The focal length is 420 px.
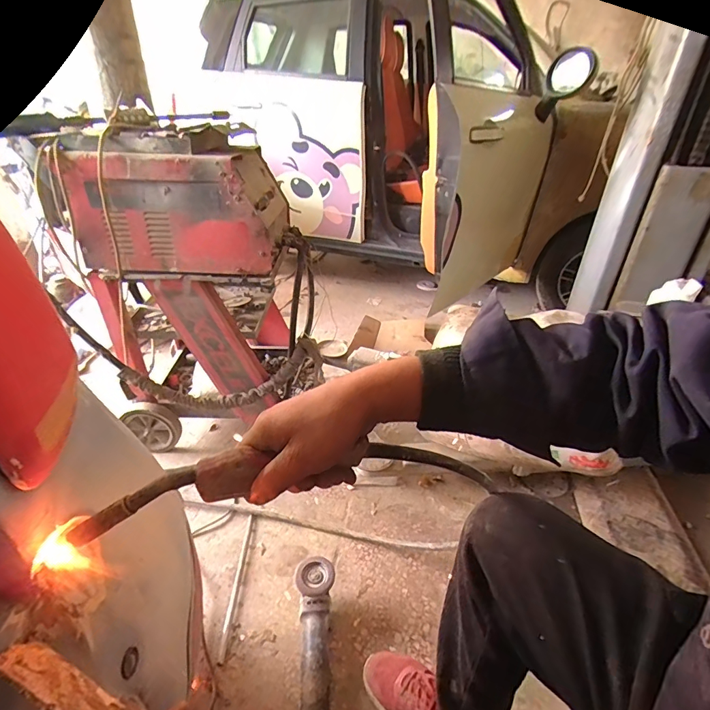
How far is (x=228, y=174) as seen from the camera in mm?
939

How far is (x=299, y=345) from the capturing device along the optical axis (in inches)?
48.82

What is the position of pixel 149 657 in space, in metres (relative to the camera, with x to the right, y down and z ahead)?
(-0.209, 0.308, 0.426)

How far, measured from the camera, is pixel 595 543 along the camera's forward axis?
50.3 cm

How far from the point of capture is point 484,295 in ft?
7.201

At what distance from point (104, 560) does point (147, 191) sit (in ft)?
2.785

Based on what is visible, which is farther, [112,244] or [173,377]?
[173,377]

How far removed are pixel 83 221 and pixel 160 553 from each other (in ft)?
2.779

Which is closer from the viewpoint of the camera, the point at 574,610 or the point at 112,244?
the point at 574,610

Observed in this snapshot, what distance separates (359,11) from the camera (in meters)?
2.033

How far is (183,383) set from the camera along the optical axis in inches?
56.77

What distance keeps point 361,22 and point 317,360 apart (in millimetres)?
1878

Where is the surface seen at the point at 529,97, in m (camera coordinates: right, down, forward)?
(0.733, -1.082, 1.755)

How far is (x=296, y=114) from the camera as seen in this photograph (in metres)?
2.145

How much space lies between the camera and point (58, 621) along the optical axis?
0.339m

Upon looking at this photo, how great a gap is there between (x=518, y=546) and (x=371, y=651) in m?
0.574

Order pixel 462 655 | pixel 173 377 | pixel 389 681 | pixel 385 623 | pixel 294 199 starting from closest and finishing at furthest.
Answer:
pixel 462 655, pixel 389 681, pixel 385 623, pixel 173 377, pixel 294 199

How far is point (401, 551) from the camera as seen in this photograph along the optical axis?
1073 mm

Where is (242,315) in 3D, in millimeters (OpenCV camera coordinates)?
(-343, -120, 1282)

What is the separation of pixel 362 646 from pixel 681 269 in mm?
1323

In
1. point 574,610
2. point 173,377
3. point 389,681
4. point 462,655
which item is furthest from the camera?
point 173,377

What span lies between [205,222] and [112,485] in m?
0.713

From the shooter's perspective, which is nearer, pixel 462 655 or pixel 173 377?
pixel 462 655
